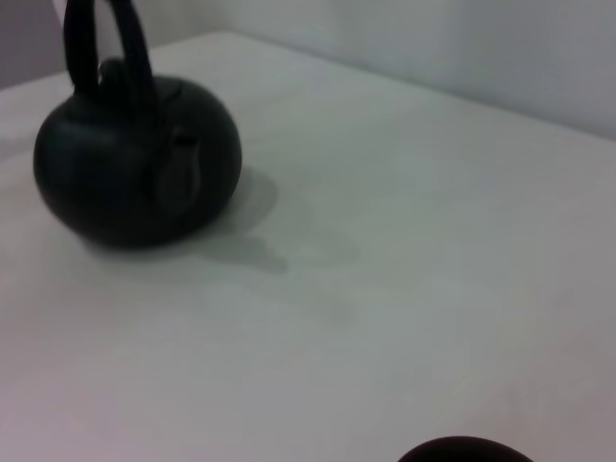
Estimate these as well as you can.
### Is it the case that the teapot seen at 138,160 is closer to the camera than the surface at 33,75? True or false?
True.

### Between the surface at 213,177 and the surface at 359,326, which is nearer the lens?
surface at 359,326

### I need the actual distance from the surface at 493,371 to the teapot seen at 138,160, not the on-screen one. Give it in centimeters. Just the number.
21.8

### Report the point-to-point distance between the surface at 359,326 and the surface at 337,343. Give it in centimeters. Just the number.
1.5

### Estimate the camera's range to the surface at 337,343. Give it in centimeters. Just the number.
29.1

